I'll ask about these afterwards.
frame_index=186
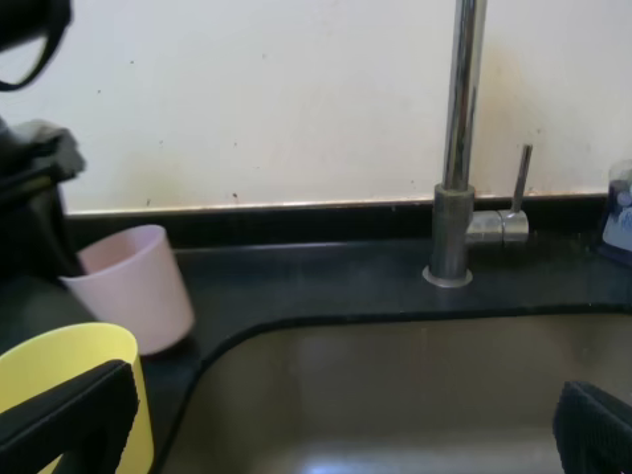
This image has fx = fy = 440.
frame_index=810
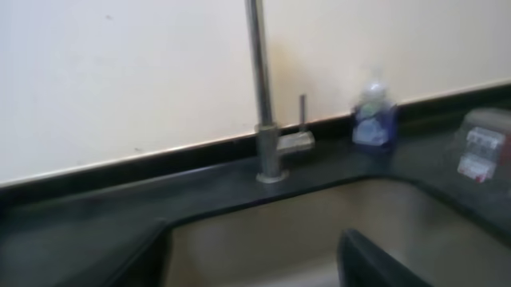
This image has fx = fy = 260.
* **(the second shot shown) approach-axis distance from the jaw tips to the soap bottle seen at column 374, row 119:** 338mm
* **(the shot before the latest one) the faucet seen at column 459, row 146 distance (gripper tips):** 299mm
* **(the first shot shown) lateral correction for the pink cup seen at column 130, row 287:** Left
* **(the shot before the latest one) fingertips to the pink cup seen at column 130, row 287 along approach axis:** 168mm
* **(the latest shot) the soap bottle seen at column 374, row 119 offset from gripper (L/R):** 196mm right
